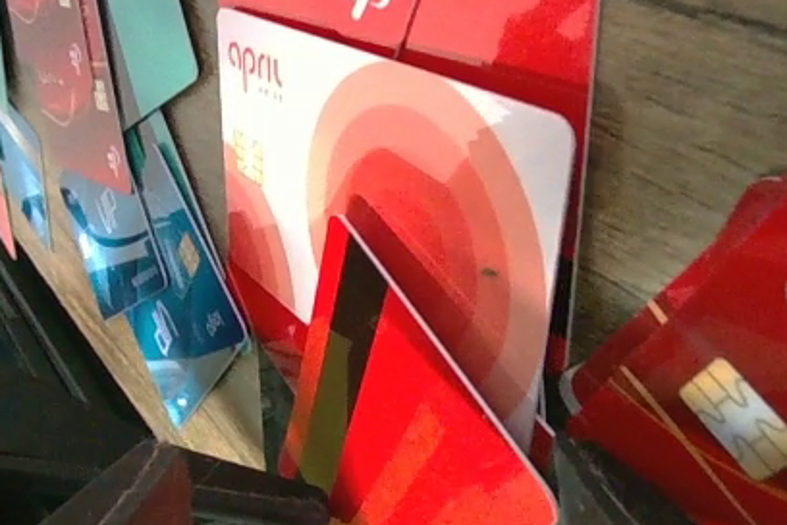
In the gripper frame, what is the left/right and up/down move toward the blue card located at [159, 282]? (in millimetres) 57 mm to the left, 33 mm down
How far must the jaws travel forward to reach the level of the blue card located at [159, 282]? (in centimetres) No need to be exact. 11 cm
